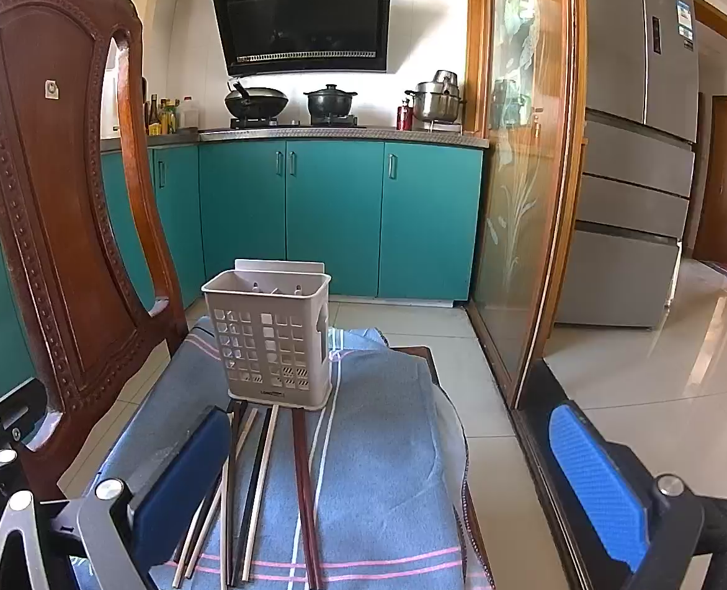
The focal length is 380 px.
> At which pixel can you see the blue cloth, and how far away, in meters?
(373, 454), 0.38 m
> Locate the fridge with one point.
(634, 163)
